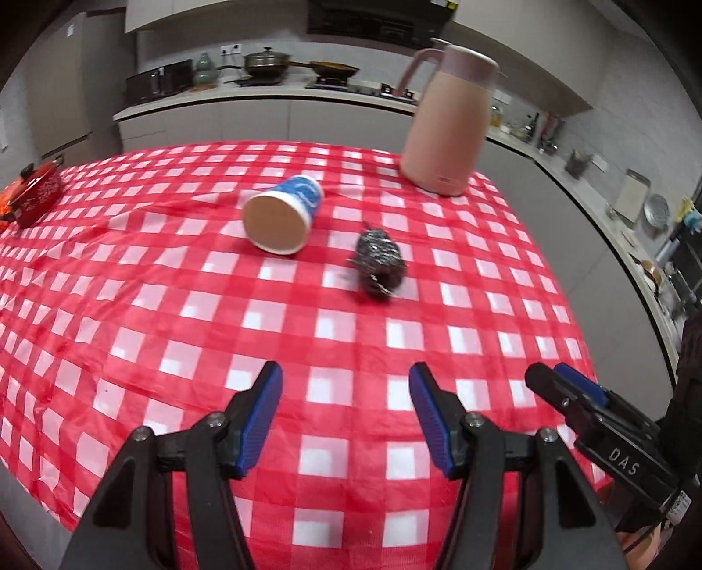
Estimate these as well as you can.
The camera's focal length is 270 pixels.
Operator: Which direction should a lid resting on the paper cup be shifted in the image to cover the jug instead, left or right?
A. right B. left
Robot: A
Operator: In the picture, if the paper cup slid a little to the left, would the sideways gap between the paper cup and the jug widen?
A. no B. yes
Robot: B
